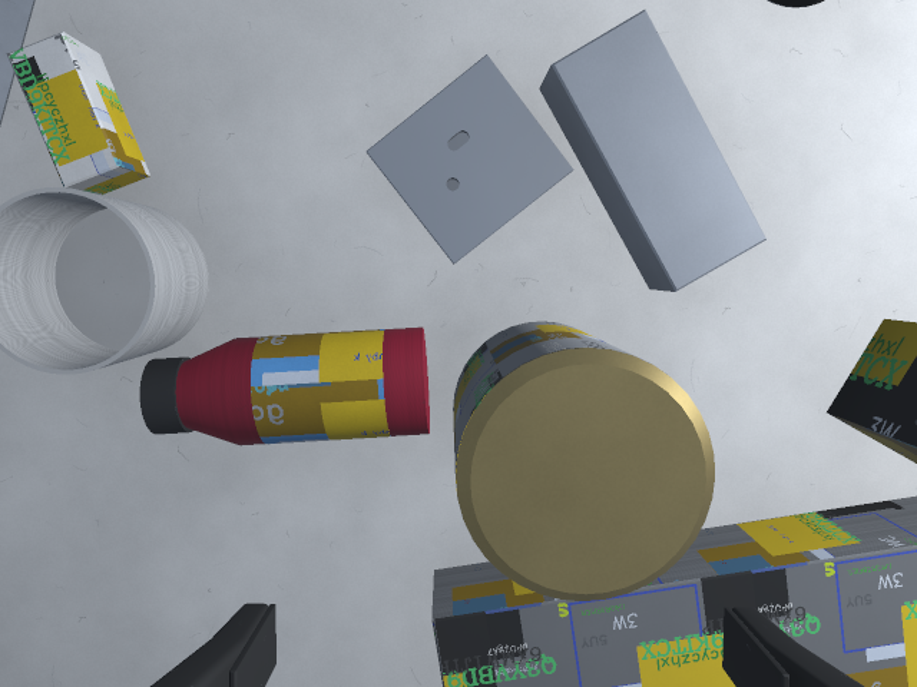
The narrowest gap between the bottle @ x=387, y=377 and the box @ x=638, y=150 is 0.089 m.
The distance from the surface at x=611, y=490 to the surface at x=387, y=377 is 0.099 m.
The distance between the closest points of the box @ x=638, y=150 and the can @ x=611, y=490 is 0.031 m.
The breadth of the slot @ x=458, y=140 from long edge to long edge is 0.005 m.
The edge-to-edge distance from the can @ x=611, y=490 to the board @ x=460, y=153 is 0.034 m.
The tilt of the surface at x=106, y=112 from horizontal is 90°.
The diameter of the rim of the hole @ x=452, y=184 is 0.005 m.
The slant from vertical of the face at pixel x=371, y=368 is 66°.
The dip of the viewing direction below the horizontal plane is 84°.
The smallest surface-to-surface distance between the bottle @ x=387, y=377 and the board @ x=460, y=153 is 0.029 m.
